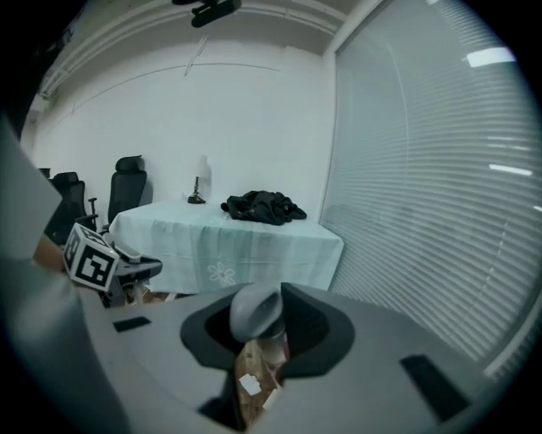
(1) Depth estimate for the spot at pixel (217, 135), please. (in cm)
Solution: 91.7
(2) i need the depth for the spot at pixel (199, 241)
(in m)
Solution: 0.524
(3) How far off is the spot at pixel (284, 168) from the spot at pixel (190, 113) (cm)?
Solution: 97.7
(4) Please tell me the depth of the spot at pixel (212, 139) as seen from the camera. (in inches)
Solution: 36.2
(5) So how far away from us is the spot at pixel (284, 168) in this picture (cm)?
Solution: 107.0
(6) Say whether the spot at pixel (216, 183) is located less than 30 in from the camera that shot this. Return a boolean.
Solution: false
